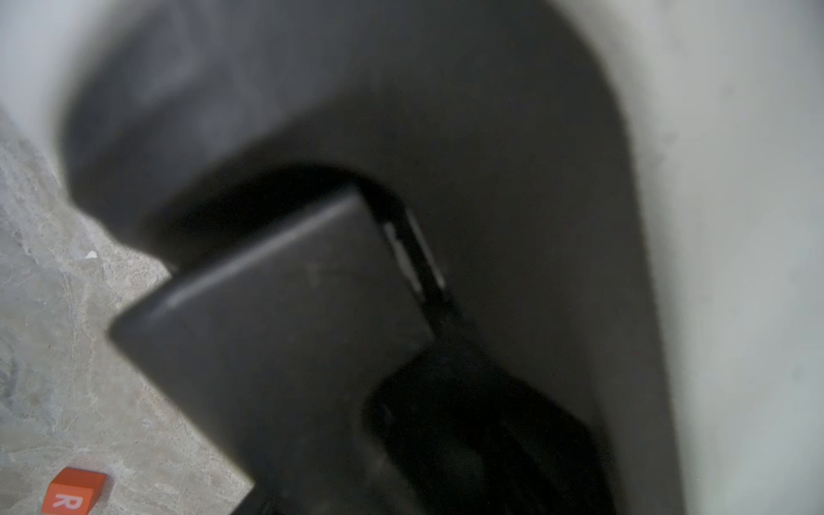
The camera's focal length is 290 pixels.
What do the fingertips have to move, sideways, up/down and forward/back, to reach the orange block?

Move the gripper 27.0 centimeters to the left, 16.9 centimeters down and 6.9 centimeters forward.

